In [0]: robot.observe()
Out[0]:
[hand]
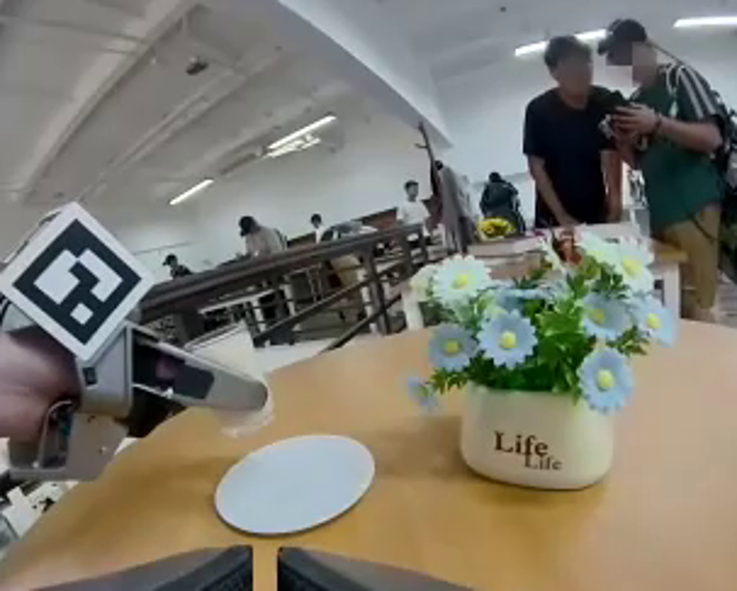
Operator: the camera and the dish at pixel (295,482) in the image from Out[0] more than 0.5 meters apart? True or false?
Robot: false
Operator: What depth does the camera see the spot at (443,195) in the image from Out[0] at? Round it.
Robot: about 2.8 meters
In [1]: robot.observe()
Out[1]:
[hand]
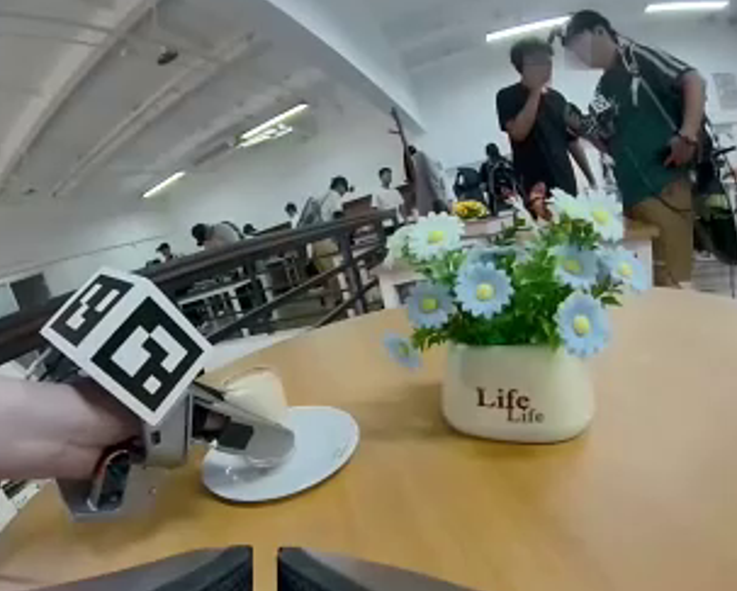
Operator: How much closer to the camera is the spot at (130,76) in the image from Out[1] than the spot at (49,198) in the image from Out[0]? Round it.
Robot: 1.3 meters
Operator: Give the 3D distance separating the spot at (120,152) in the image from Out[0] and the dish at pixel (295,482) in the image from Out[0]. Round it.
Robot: about 6.3 meters
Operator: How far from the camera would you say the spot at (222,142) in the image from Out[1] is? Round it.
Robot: about 5.6 meters
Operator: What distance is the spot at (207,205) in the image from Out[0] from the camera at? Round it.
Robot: about 6.1 meters
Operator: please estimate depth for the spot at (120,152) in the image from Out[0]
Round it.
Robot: about 4.8 meters
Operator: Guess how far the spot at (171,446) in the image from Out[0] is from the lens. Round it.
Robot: about 0.4 meters
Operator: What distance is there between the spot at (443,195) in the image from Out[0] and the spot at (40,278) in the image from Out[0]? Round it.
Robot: about 2.9 meters
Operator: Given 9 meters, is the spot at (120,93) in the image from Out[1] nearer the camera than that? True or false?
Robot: true
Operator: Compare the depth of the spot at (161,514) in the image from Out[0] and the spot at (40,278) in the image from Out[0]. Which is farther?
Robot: the spot at (161,514) in the image from Out[0]
